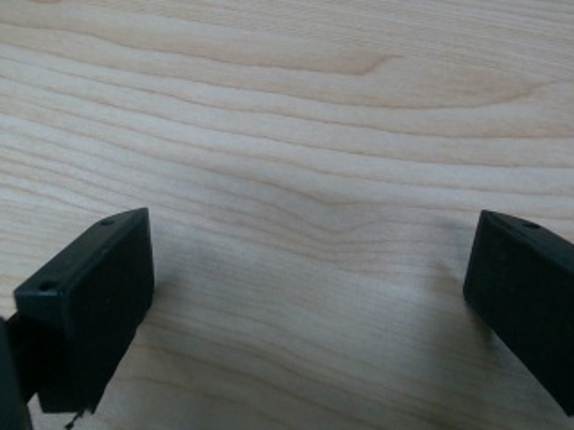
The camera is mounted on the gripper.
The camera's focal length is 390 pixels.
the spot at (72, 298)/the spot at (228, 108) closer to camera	the spot at (72, 298)
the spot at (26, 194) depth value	113 mm
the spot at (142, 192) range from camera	115 mm
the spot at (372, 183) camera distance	118 mm
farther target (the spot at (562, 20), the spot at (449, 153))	the spot at (562, 20)
